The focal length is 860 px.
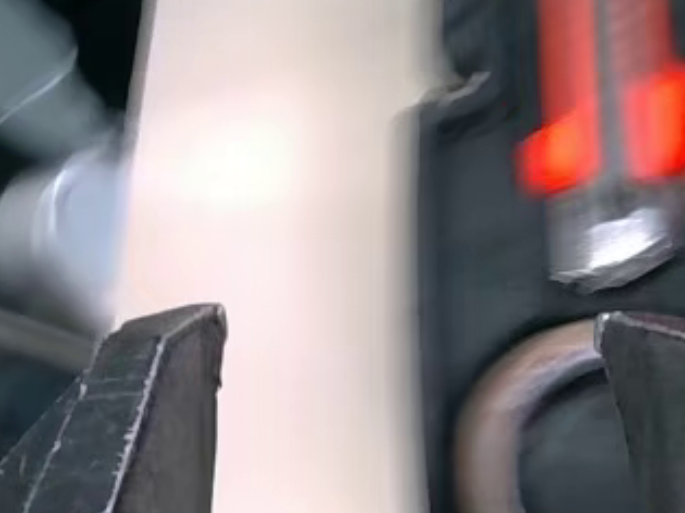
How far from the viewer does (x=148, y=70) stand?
0.25 meters

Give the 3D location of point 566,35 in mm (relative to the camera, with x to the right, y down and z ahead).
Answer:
(47, -46, 183)

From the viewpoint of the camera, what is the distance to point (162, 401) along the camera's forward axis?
0.239 ft

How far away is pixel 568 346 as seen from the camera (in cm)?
15.9

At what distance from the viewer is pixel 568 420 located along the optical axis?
0.516 feet

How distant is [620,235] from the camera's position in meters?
0.16

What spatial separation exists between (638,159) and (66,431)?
13.1 cm

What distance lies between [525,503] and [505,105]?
81 millimetres

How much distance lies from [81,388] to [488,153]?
12.1cm

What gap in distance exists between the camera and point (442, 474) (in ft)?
0.50

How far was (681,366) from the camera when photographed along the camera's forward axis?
0.08m

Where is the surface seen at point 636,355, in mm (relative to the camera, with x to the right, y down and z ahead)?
(35, 12, 101)

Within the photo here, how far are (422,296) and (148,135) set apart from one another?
110mm

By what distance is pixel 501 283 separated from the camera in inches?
6.58

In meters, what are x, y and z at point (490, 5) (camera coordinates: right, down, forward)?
(0.033, -0.055, 0.190)

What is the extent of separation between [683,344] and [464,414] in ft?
0.25

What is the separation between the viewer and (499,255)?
0.556 feet
